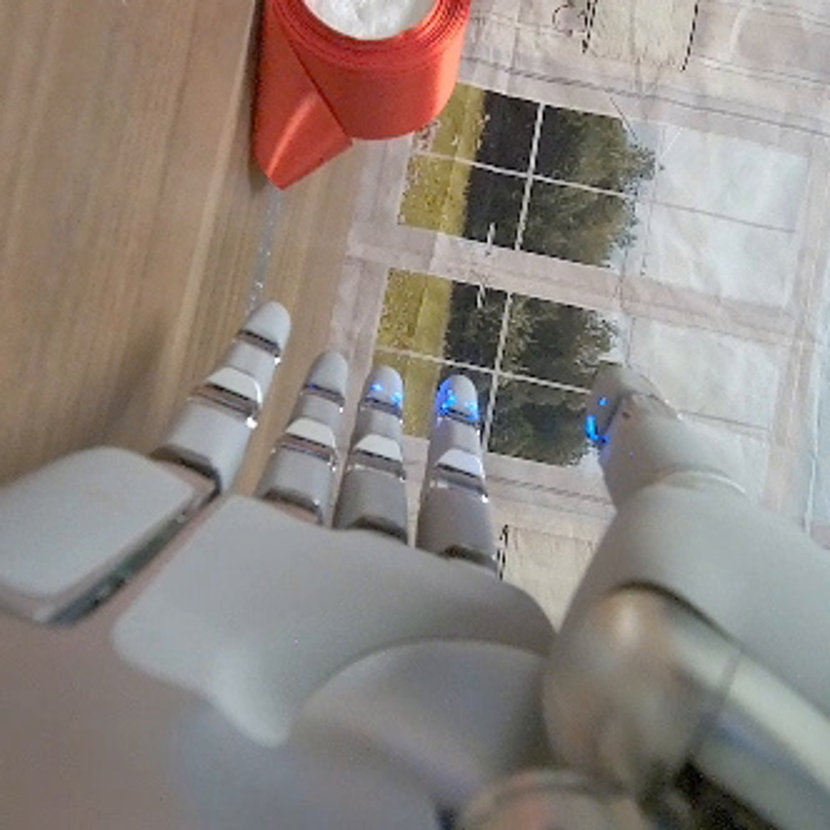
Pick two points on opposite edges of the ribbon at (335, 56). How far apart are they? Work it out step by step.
Physical span: about 8.2 cm
Edge pixels: (261, 50), (455, 66)
Apparent span = sqrt((455 - 261)^2 + (66 - 50)^2) = 195 px
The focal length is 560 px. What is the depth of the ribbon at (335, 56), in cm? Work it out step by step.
Distance = focal length * physical span / apparent span = 560 * 8.2 / 195 = 23.5 cm
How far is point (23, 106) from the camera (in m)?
0.119
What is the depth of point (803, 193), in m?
0.588
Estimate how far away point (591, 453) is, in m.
0.566
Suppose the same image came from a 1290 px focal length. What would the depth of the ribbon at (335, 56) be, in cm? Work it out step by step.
Distance = focal length * physical span / apparent span = 1290 * 8.2 / 195 = 54.2 cm
